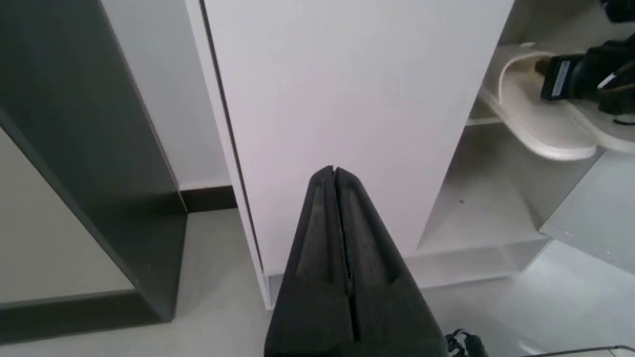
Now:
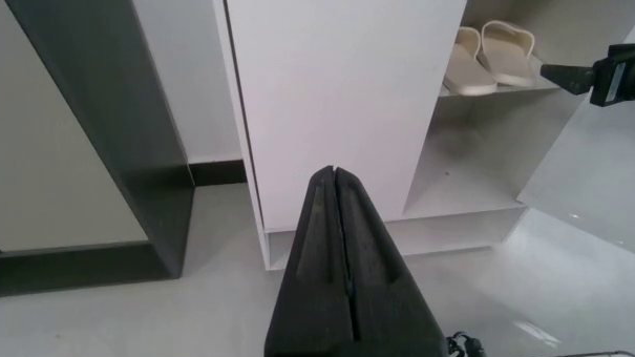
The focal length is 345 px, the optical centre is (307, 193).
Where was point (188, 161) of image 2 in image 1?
[179, 187]
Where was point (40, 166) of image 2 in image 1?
[2, 221]
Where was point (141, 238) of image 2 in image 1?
[126, 286]
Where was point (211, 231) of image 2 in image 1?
[206, 264]
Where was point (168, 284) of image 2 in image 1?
[160, 327]
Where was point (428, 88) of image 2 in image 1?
[452, 124]
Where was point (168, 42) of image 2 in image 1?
[153, 63]
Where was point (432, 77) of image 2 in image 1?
[458, 112]
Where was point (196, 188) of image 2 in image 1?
[189, 215]
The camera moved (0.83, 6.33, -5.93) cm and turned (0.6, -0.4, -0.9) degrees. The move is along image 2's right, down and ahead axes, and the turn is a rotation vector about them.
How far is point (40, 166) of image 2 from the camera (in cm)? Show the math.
In image 1: (2, 221)
Lens distortion: small
With the camera's turn undone = (2, 221) rotated by (-0.6, 0.4, 0.9) degrees = (6, 220)
Disparity in y = 220 - 166 = 54 px
Pixels from centre = 220 - 193 = 27 px
Depth = (focal length * move down - pixels from centre * move ahead) / disparity = (345 * 6.33 - 27 * (-5.93)) / 54 = (2183.85 - (-160.11)) / 54 = 2343.96 / 54 = 43.4 cm
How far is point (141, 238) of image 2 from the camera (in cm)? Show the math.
In image 1: (126, 286)
Lens distortion: small
With the camera's turn undone = (126, 286) rotated by (-0.6, 0.4, 0.9) degrees = (127, 287)
Disparity in y = 287 - 238 = 49 px
Pixels from centre = 287 - 193 = 94 px
Depth = (focal length * move down - pixels from centre * move ahead) / disparity = (345 * 6.33 - 94 * (-5.93)) / 49 = (2183.85 - (-557.42)) / 49 = 2741.27 / 49 = 55.9 cm
